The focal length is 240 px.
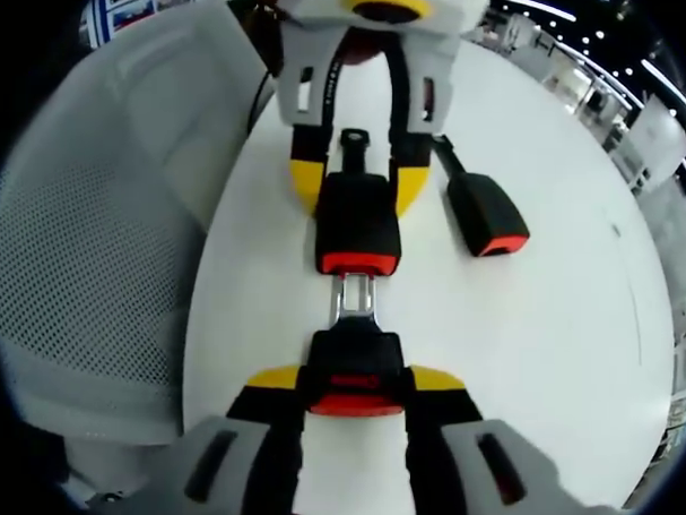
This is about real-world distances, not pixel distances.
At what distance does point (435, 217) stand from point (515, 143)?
0.250 meters

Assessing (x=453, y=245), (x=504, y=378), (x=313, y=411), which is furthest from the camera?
(x=453, y=245)

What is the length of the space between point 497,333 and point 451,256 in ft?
0.226

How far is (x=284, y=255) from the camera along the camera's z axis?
0.528 feet

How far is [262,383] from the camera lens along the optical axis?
0.275ft

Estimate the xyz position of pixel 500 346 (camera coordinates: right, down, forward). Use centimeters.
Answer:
(11.4, 6.4, 13.8)

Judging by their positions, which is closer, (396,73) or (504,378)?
(396,73)

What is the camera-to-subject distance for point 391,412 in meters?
0.103

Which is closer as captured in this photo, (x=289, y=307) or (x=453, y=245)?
(x=289, y=307)

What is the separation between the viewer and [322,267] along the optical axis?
0.145m

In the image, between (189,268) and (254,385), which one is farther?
(189,268)

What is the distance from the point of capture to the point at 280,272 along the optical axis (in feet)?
0.510

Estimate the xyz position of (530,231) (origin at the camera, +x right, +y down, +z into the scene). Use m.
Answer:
(0.189, -0.028, 0.186)

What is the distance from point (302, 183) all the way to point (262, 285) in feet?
0.232

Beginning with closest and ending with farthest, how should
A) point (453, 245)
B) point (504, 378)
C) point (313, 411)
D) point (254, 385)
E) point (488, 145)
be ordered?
point (254, 385), point (313, 411), point (504, 378), point (453, 245), point (488, 145)

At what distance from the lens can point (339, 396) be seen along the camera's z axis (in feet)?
0.332

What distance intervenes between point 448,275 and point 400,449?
123 millimetres

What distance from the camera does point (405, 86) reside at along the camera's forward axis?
104 mm

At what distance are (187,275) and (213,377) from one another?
0.091 metres

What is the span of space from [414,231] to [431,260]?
0.026 metres

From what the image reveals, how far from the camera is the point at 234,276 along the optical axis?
0.152 m

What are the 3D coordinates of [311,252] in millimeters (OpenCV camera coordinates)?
(-22, -3, 163)

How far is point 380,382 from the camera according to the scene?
10.4 cm
